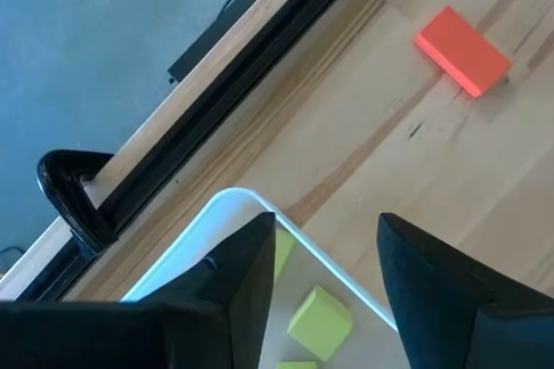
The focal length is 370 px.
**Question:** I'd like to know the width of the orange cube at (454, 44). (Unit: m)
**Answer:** 0.033 m

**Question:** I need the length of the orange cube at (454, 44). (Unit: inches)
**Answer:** 2.4 in

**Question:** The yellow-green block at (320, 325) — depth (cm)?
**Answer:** 23.2 cm

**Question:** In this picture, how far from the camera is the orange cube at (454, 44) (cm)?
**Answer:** 25.1 cm

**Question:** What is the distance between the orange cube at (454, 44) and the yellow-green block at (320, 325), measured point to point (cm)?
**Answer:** 20.6 cm

